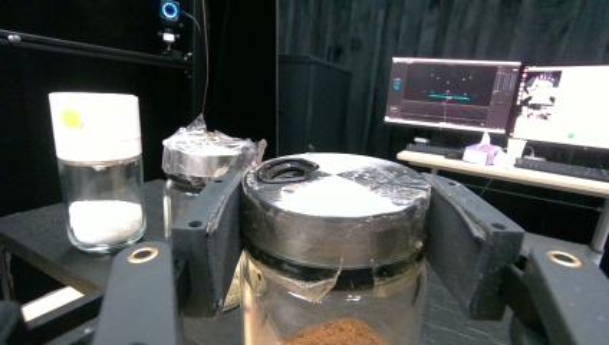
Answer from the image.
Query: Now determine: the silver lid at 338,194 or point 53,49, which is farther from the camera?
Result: point 53,49
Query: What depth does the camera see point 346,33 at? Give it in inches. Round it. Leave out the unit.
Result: 81
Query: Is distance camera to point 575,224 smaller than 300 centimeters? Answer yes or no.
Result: yes
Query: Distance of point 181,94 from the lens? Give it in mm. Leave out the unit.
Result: 1444
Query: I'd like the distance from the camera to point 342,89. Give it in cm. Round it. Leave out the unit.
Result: 194
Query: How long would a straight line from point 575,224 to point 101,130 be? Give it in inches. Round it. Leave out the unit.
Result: 77
